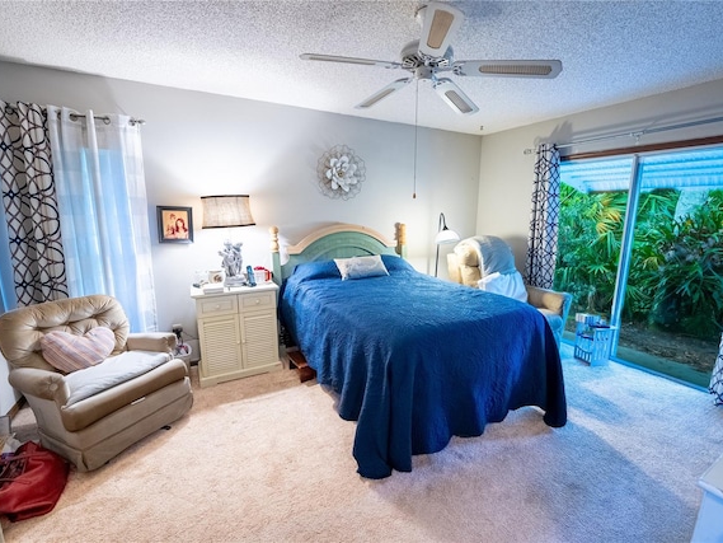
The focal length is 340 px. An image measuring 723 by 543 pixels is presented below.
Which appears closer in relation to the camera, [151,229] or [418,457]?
[418,457]

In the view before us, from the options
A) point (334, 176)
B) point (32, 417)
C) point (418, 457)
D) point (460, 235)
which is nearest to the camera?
point (418, 457)

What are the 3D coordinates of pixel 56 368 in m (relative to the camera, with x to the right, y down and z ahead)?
(-1.89, 0.60, 2.18)

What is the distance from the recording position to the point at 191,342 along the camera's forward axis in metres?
3.33

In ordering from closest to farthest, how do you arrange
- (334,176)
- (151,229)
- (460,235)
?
(151,229)
(334,176)
(460,235)

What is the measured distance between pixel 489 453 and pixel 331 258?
2.39 m

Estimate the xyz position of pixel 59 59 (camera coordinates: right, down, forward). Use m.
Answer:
(-2.08, -1.46, 2.41)

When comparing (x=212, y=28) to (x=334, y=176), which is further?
(x=334, y=176)

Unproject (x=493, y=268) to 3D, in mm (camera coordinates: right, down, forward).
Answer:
(1449, -27, 3696)

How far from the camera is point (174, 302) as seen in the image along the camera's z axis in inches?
128

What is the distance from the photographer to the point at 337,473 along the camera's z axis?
6.45ft

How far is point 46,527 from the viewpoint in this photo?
1655 millimetres

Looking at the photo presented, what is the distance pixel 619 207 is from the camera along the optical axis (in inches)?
133

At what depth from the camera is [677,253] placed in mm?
3041

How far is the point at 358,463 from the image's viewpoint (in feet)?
6.24

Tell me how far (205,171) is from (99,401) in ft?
6.81

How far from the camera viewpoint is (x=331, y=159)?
371 cm

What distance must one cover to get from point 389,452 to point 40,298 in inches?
110

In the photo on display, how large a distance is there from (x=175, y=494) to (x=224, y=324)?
135cm

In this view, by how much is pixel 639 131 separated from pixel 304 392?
12.4ft

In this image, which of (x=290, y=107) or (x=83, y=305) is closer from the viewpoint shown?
(x=83, y=305)

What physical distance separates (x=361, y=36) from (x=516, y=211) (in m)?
3.06

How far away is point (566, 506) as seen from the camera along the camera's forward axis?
172cm
